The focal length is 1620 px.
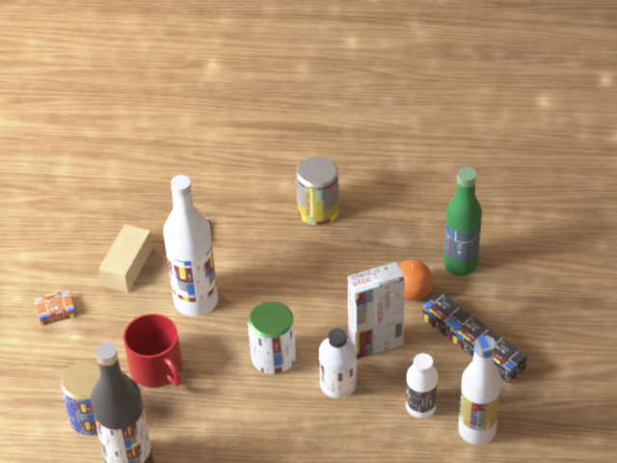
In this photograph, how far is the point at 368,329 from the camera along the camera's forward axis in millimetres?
2651

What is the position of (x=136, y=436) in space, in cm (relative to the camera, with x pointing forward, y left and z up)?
(247.7, 26.4, -31.4)

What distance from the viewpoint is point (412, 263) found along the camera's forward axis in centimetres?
275.1

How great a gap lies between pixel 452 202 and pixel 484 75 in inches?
19.86

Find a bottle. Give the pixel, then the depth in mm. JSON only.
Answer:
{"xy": [337, 365], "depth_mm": 2583}

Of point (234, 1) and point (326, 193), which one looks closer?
point (326, 193)

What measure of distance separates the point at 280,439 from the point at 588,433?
49.6 cm

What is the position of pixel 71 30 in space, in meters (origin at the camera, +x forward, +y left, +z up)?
(3.249, 0.476, 0.404)

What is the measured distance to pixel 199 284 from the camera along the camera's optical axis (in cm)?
270.7

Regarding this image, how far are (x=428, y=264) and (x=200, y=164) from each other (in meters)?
0.481

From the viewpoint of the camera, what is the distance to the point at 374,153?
9.862ft

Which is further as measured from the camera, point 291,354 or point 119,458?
point 291,354

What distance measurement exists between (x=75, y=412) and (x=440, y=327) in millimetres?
625

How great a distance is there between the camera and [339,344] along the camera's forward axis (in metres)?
2.566

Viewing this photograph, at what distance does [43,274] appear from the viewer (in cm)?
284.0

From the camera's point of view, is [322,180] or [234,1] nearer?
[322,180]

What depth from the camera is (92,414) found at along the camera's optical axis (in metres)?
2.571

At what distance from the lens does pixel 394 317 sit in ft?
8.702
